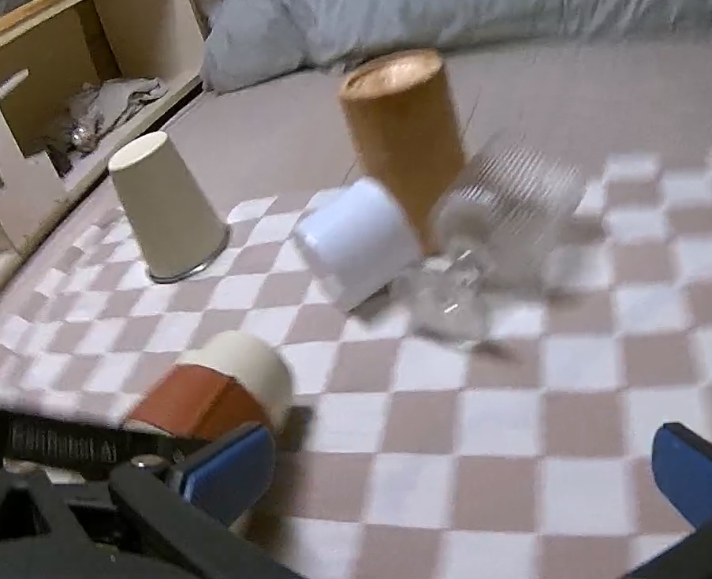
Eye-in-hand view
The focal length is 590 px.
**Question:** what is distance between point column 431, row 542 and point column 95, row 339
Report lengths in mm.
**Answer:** Straight line: 329 millimetres.

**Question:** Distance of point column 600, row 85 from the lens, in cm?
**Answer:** I'd say 69.3 centimetres.

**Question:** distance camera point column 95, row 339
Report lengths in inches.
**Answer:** That's 17.5 inches.

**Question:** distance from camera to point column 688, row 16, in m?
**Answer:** 0.753 metres.

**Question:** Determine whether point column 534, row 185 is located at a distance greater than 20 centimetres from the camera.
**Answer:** yes

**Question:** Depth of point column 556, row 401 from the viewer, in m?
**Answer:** Estimated at 0.268 metres.

